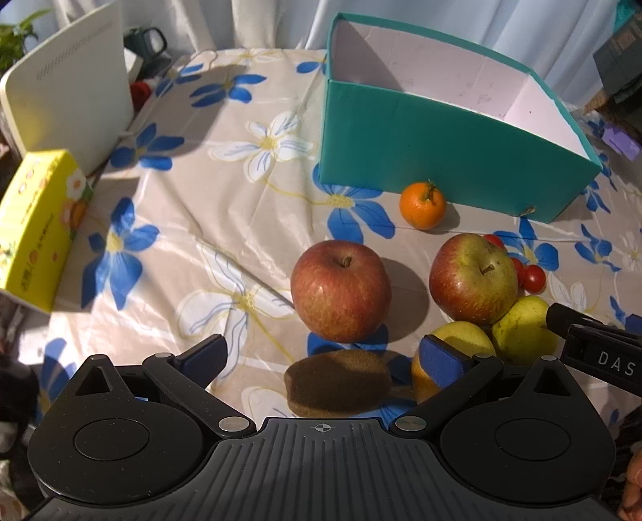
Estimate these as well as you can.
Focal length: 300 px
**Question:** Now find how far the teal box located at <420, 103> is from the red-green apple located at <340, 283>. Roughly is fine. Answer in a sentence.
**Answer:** The Euclidean distance from the red-green apple located at <340, 283> to the teal box located at <420, 103> measures 14cm.

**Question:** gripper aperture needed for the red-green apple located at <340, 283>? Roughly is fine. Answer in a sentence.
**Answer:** Width-wise, the red-green apple located at <340, 283> comes in at 6cm.

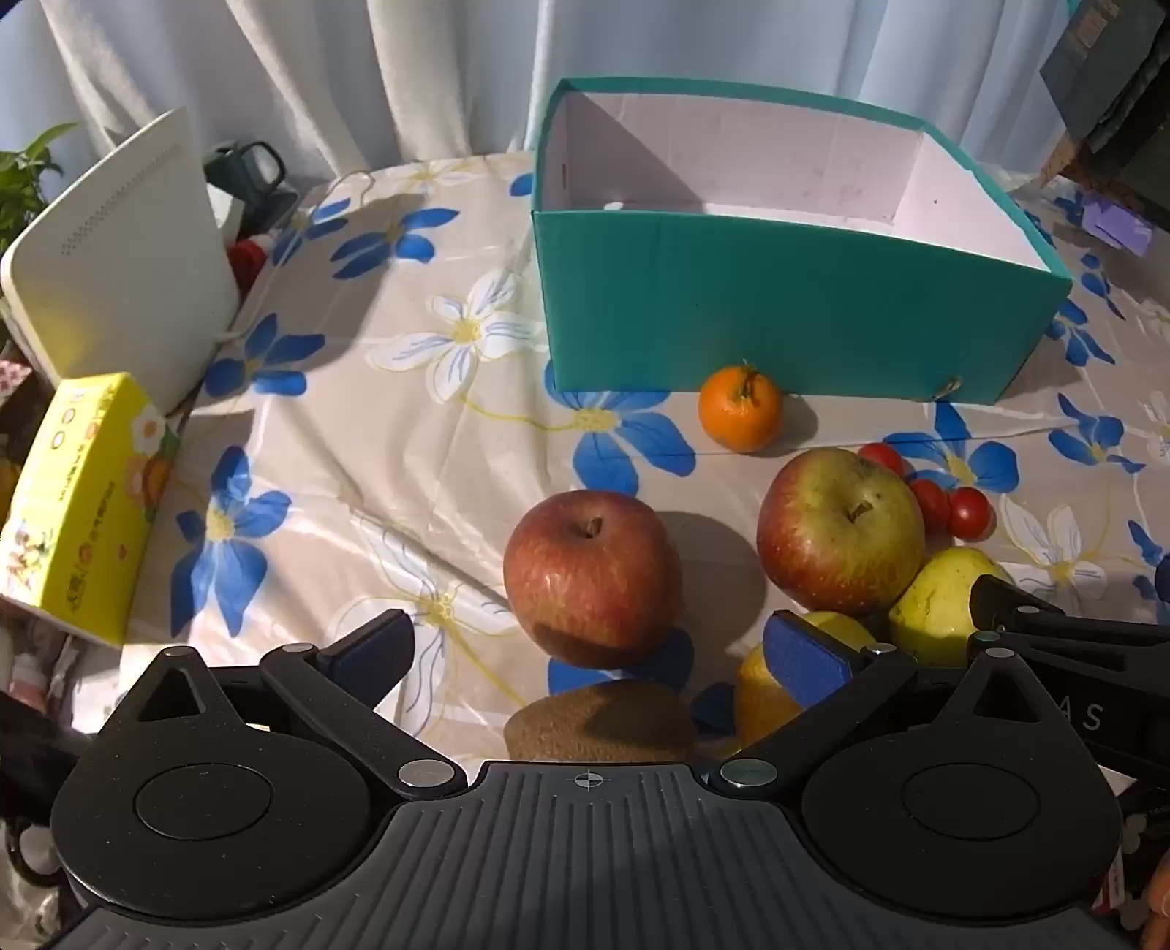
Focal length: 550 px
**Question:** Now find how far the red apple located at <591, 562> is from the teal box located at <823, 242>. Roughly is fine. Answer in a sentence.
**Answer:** The Euclidean distance from the teal box located at <823, 242> to the red apple located at <591, 562> measures 16cm.

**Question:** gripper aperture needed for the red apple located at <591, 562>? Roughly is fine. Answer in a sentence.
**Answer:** Width-wise, the red apple located at <591, 562> comes in at 6cm.

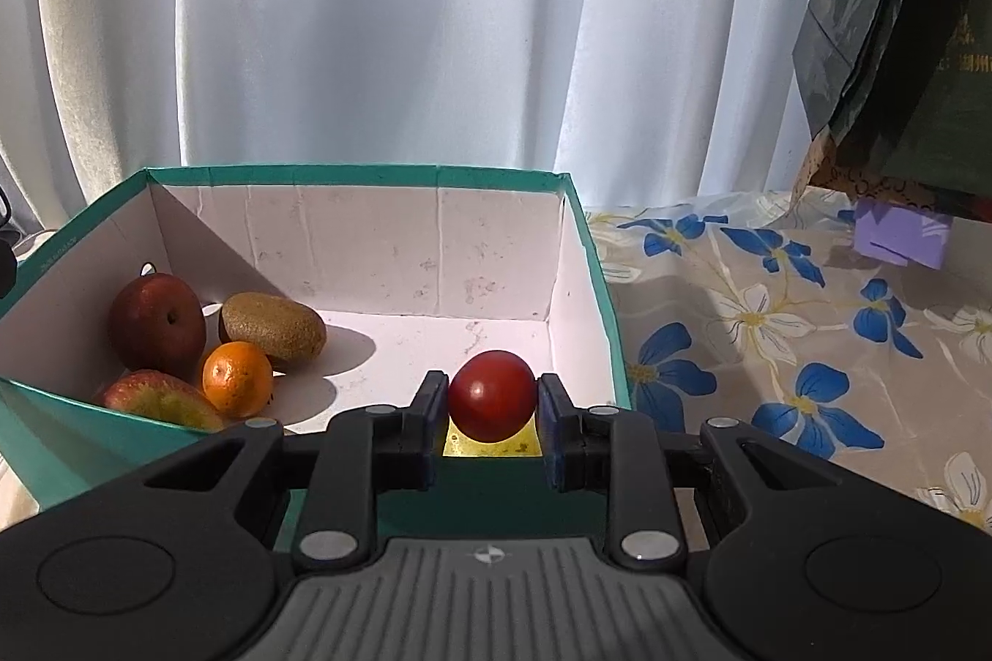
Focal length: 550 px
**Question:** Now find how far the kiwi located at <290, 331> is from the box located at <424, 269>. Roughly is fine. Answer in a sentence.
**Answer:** The Euclidean distance from the box located at <424, 269> to the kiwi located at <290, 331> measures 10cm.

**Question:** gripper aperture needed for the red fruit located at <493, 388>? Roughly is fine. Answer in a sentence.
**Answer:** Width-wise, the red fruit located at <493, 388> comes in at 2cm.

